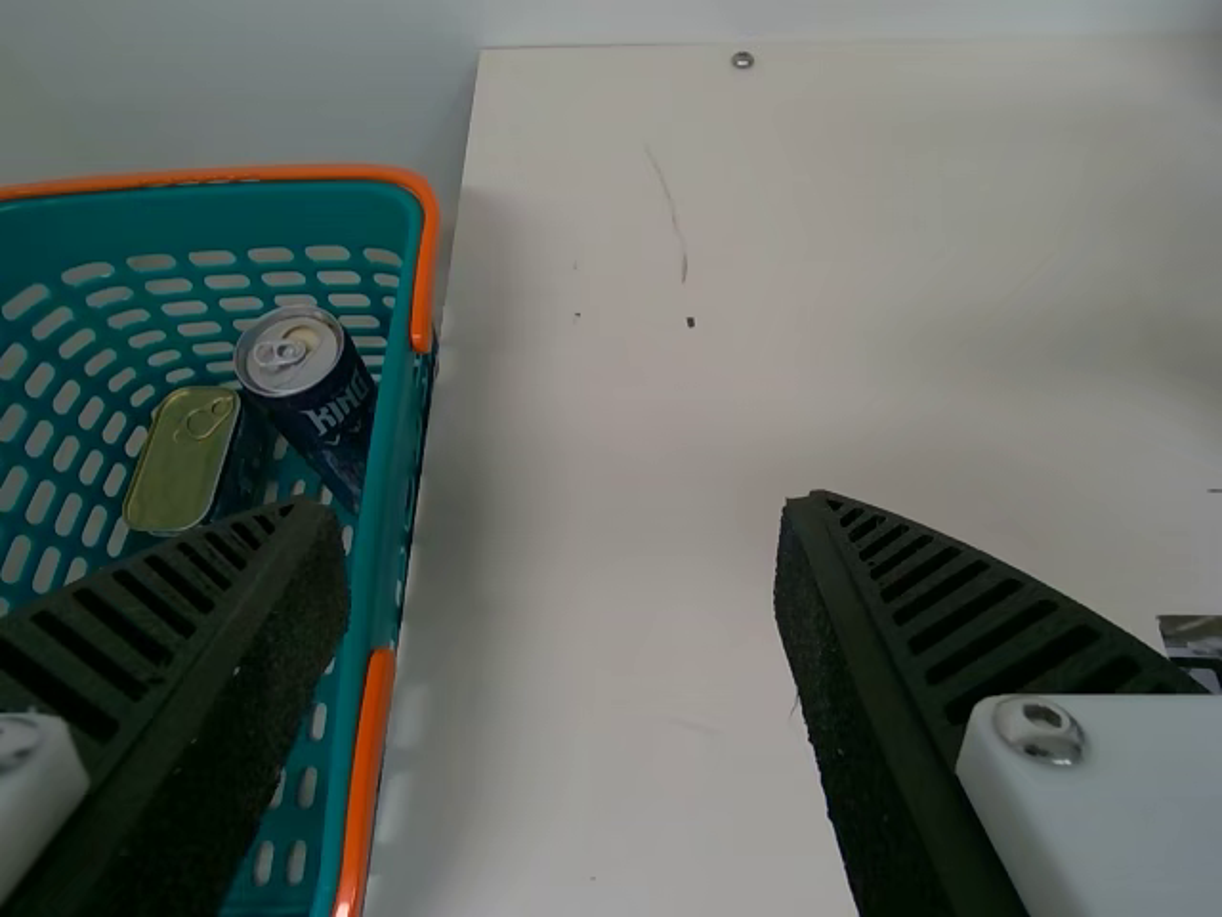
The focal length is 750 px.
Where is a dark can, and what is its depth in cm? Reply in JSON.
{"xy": [298, 363], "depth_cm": 36.4}
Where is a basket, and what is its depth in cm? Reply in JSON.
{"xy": [134, 277], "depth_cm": 42.9}
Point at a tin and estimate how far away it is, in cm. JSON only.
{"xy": [201, 463], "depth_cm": 46.1}
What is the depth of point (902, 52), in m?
0.471
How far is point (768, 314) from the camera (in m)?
0.383
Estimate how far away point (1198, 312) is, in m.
0.374
